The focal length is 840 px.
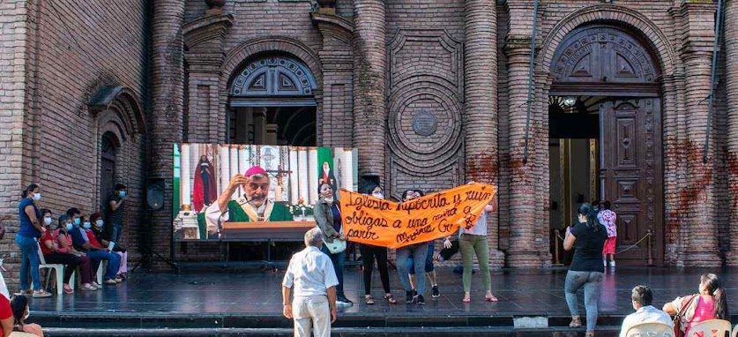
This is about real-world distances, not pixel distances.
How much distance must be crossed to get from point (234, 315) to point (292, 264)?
2.95 meters

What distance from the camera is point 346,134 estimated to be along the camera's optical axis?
20000 mm

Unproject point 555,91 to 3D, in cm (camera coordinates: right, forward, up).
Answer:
(457, 2056, 189)

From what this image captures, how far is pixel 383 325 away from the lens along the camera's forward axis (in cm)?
1104

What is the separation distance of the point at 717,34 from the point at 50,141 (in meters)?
14.7

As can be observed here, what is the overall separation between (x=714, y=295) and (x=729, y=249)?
1319 centimetres

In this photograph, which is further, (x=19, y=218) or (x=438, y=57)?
(x=438, y=57)

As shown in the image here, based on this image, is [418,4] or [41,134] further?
[418,4]

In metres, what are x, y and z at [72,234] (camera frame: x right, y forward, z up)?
(-5.08, 14.37, -1.13)

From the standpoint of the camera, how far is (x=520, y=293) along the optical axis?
45.1 ft

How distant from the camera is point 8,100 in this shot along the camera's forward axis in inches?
537

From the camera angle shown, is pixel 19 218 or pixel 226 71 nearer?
pixel 19 218

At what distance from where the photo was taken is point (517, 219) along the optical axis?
19375mm

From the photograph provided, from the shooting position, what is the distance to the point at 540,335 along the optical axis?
10.8 m

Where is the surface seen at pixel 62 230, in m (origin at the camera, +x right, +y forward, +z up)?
(-5.09, 13.91, -1.03)

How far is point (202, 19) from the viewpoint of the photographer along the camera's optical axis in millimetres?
19750

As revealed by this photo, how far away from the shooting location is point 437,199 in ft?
43.7

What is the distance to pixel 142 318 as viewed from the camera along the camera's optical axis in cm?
1096

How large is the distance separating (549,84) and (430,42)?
3.04 metres

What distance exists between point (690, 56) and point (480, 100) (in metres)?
5.23

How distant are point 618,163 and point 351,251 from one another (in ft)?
22.8
